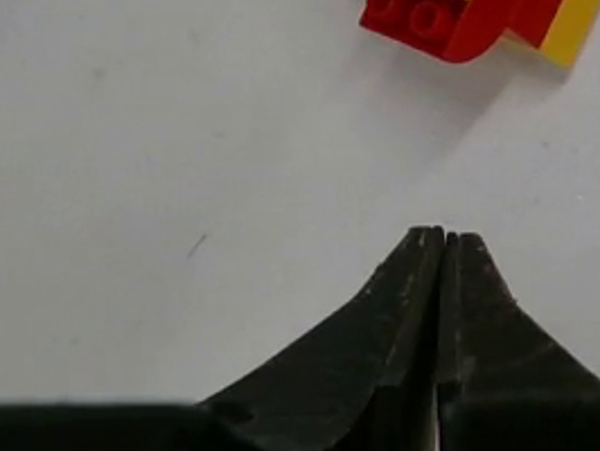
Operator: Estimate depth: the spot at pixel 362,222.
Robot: Its depth is about 28.5cm.
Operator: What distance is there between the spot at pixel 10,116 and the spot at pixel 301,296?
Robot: Roughly 11.4cm.
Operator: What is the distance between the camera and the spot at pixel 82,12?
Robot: Roughly 30.3cm.
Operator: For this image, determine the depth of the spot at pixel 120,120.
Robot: Looks like 30.3cm.
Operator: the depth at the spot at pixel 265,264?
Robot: 29.4cm from the camera.
